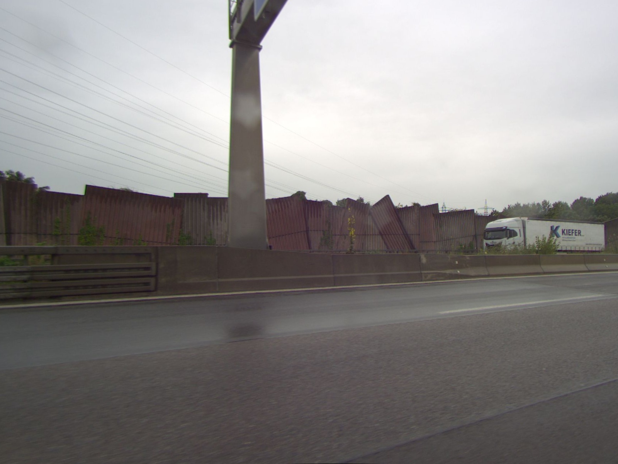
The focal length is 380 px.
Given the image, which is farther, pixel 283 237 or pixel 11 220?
pixel 283 237

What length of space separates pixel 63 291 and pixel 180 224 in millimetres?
22213

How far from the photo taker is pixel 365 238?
37.6 m

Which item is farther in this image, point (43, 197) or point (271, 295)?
point (43, 197)

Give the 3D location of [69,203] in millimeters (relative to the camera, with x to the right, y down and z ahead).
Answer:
(-16593, -1912, 27738)

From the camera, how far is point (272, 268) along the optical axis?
11.0 m

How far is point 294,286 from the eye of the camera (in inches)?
418

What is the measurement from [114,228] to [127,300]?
22.2 meters

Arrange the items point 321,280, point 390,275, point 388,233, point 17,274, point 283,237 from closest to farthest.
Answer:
1. point 17,274
2. point 321,280
3. point 390,275
4. point 283,237
5. point 388,233

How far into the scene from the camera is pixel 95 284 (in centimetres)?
915

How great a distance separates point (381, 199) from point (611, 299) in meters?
29.9

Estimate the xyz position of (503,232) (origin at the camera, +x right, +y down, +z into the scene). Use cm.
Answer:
(1896, 1, 3580)

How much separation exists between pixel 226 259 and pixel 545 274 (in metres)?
12.1

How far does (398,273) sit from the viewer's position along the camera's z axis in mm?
12843

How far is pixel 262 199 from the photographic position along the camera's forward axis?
1241 cm

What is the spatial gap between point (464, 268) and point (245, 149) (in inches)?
360

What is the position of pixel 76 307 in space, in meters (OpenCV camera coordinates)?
(-5.16, 1.61, 8.87)

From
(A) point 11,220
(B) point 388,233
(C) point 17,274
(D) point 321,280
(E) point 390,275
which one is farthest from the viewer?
(B) point 388,233

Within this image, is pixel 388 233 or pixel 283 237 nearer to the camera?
pixel 283 237

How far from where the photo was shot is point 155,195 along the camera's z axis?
2970 centimetres

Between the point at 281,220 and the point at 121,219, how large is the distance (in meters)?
12.3

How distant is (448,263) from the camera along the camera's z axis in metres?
14.0

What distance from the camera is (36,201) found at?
88.6 feet
